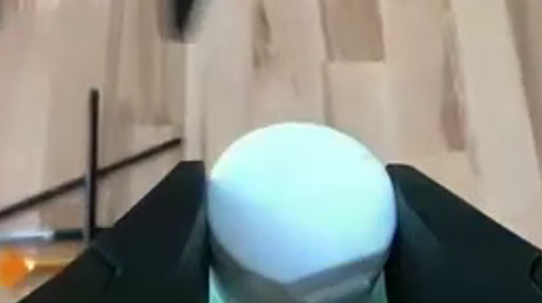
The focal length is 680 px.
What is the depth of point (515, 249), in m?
0.08
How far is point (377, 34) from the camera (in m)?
0.46
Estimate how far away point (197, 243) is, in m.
0.09
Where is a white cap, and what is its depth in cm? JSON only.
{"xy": [302, 201], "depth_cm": 9.4}
